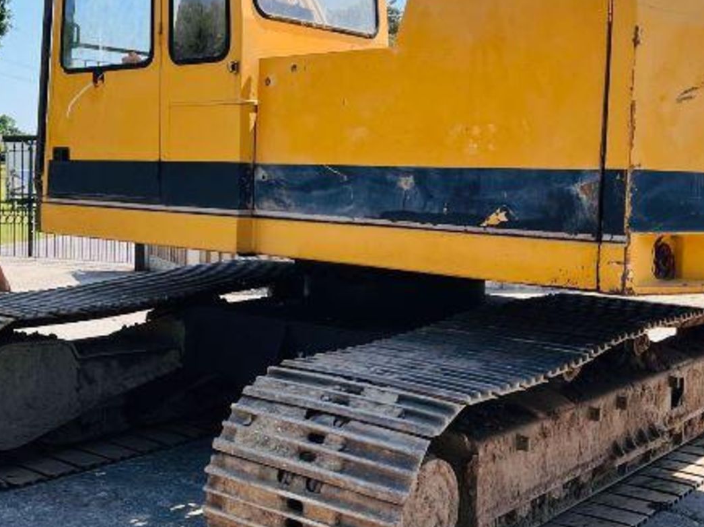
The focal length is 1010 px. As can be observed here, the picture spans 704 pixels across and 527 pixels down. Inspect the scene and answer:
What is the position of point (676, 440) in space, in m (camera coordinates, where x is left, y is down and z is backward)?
(-1.90, 1.04, -5.97)

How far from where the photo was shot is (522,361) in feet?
13.1

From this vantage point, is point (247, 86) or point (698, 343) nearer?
point (247, 86)

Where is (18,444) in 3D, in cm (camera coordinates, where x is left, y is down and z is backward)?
(182, 99, -550)

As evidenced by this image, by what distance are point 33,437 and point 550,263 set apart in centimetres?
320

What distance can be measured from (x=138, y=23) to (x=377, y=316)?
204 centimetres

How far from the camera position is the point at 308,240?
4.67 m

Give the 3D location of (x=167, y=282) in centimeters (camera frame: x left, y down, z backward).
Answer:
(118, 12, -643)

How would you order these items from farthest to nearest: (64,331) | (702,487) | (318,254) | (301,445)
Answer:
(64,331), (702,487), (318,254), (301,445)

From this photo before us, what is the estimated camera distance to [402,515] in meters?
3.25

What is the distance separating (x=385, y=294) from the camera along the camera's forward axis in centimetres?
554

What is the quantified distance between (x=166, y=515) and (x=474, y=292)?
200 cm

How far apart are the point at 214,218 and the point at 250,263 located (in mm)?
2132

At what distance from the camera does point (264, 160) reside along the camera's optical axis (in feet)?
15.8

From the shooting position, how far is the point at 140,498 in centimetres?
512

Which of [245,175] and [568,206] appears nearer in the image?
[568,206]

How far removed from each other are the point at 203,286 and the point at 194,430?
894 millimetres

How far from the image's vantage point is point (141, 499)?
5.11 metres

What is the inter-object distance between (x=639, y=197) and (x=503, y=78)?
73 centimetres

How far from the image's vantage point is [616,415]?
16.7 ft

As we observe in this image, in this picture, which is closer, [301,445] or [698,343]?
[301,445]

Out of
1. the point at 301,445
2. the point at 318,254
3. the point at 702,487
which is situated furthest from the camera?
the point at 702,487

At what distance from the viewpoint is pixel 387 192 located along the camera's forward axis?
4.37m
